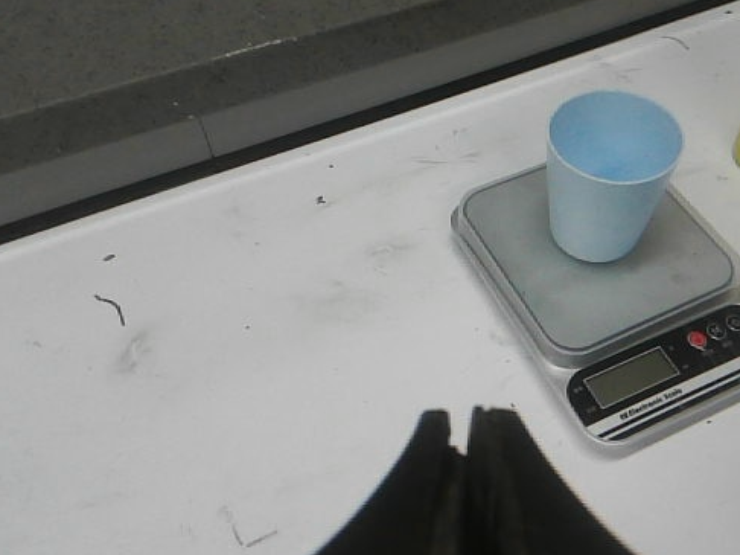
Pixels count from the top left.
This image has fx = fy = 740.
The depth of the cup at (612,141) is 44 cm.
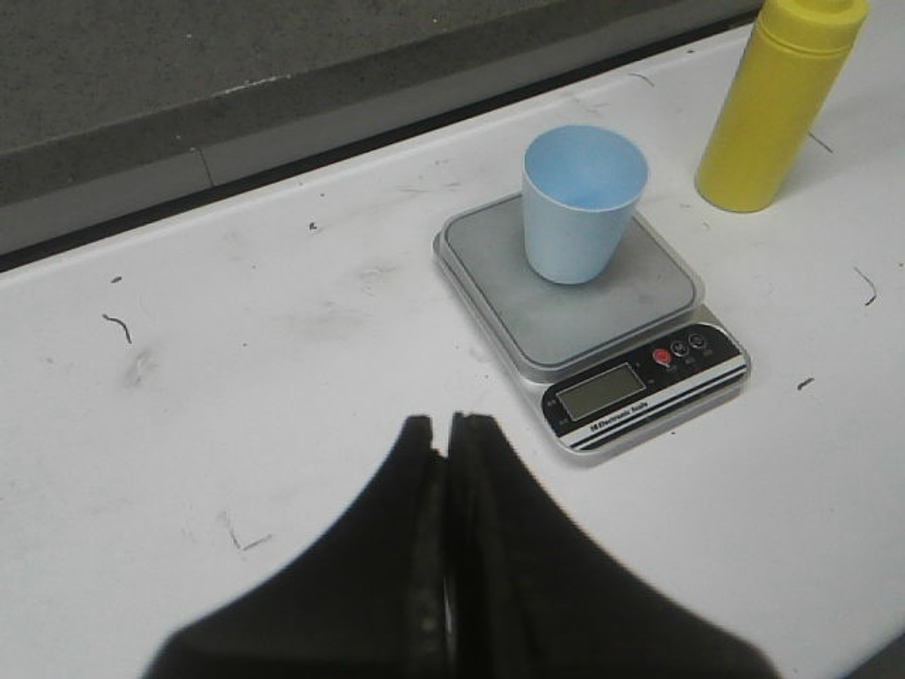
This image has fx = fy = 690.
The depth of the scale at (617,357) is 45 cm.
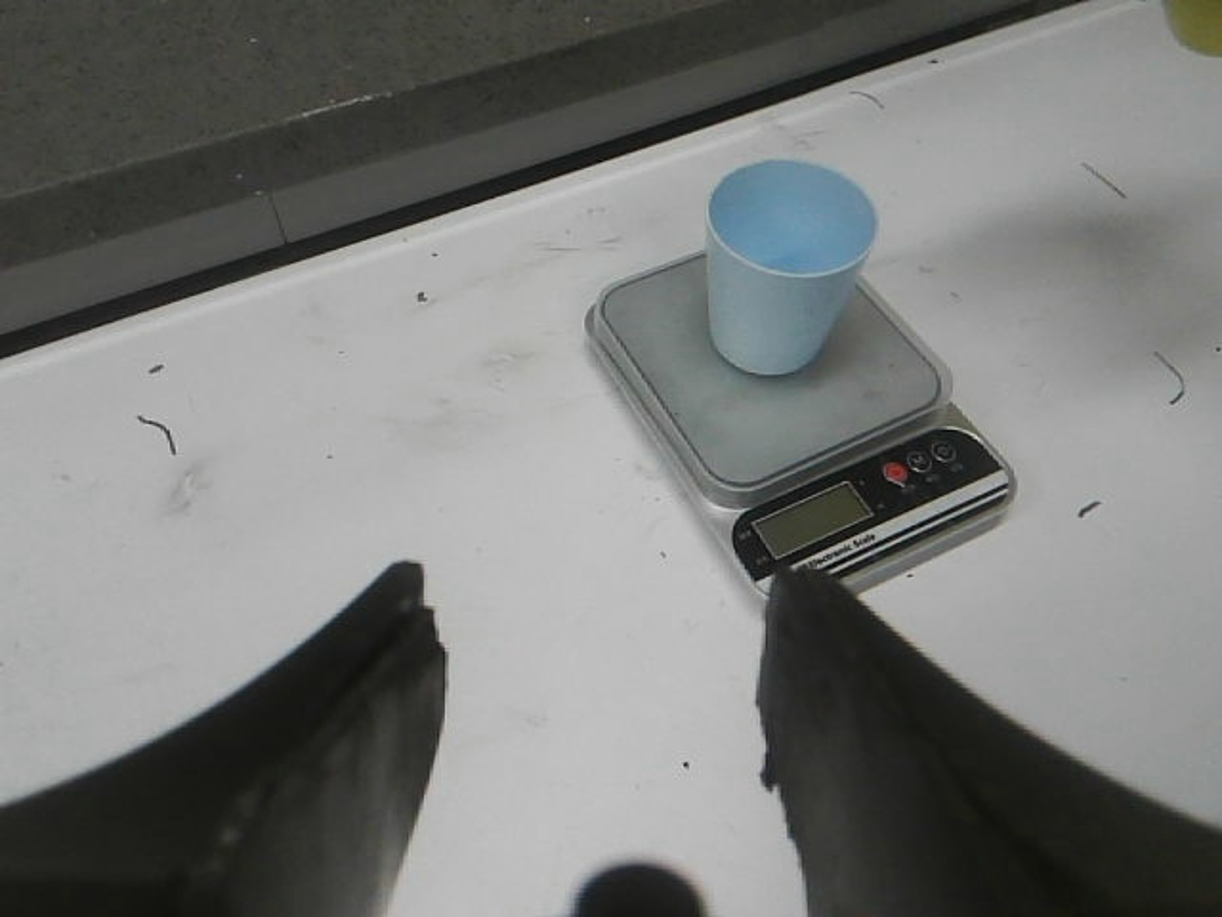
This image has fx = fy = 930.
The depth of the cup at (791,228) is 44 cm.
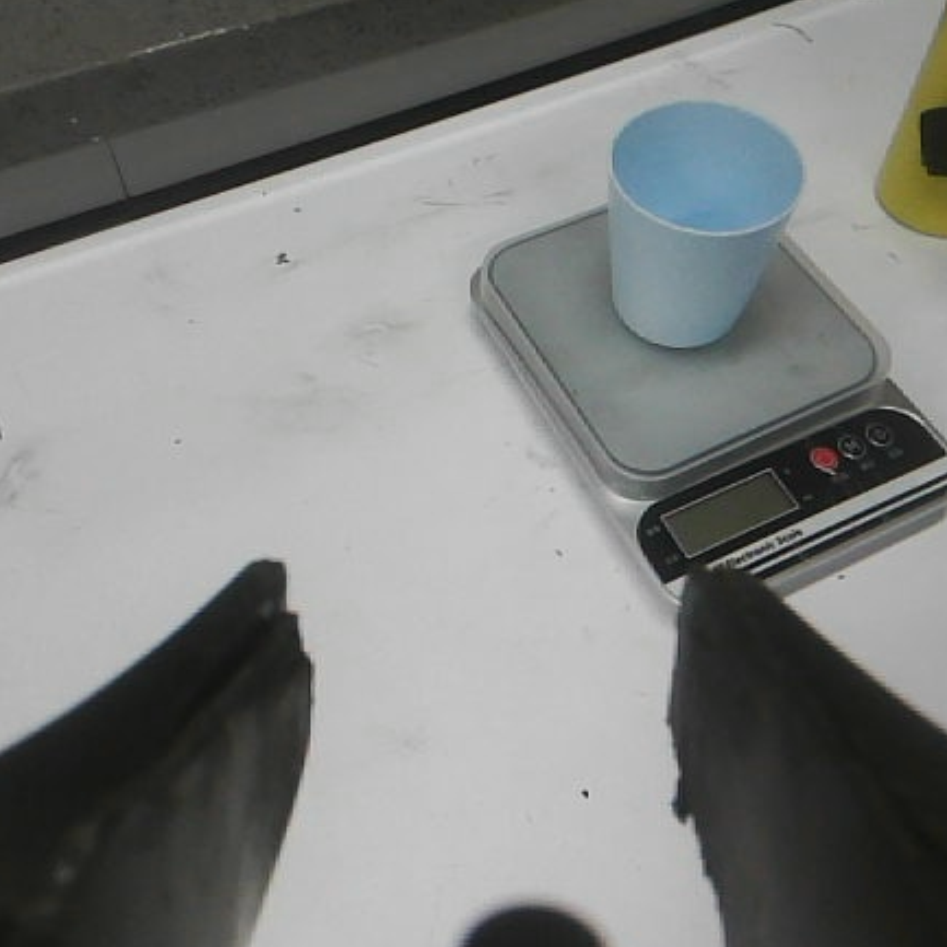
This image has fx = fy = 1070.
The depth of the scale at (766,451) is 45 cm.
